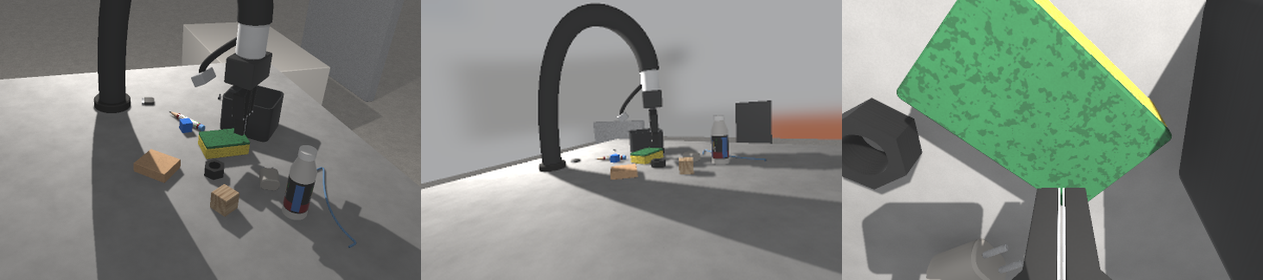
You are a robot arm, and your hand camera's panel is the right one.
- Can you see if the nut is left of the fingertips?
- yep
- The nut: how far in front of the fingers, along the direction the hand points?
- ~4.3 cm
